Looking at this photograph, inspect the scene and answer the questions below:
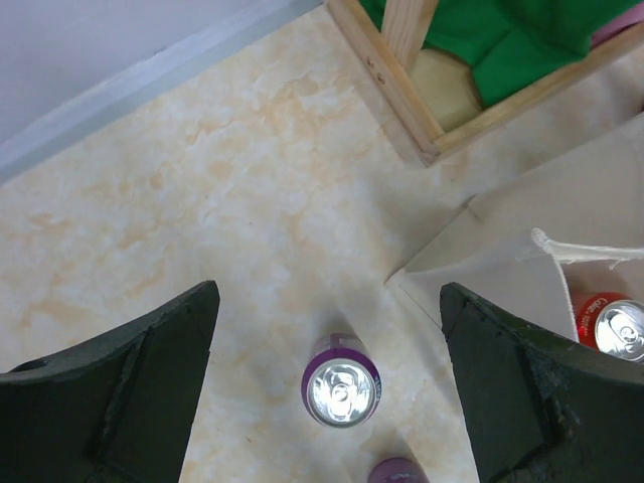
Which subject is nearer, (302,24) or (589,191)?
(589,191)

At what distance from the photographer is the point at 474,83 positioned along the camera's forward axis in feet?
1.47

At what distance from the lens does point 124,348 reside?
0.279ft

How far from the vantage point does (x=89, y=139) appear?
1.470 ft

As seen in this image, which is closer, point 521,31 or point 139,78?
point 521,31

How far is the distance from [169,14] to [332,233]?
0.29m

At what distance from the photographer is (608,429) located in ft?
0.20

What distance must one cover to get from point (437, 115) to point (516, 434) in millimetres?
412

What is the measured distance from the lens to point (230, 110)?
1.487ft

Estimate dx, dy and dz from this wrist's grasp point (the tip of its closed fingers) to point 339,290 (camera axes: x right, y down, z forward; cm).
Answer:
(1.3, 3.3, 27.8)

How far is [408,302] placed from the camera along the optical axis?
0.42m

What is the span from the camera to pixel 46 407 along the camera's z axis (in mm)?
60

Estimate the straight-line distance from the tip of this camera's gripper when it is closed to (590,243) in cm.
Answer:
18.6

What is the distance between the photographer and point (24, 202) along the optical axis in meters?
0.44

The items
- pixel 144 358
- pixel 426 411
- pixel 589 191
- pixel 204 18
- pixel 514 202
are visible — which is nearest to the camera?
pixel 144 358

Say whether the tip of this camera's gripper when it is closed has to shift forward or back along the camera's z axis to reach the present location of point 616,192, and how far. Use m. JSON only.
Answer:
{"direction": "forward", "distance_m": 0.078}

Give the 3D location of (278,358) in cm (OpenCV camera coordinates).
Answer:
(-5.2, 12.4, 41.9)

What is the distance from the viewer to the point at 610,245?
22.5 cm

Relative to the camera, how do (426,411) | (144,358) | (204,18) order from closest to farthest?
(144,358), (426,411), (204,18)

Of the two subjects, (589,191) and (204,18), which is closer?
(589,191)

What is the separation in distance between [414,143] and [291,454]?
36.0 centimetres

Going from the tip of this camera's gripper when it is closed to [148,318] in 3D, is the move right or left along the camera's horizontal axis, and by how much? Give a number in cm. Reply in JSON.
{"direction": "left", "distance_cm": 5.0}

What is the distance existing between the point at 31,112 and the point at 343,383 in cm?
43.9

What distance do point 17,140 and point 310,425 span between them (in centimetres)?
45.5

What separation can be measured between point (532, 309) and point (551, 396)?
0.488 ft

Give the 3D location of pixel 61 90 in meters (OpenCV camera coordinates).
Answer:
(-0.291, -0.167, 0.427)

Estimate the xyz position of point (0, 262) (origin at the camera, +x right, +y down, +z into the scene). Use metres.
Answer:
(-0.360, 0.022, 0.428)
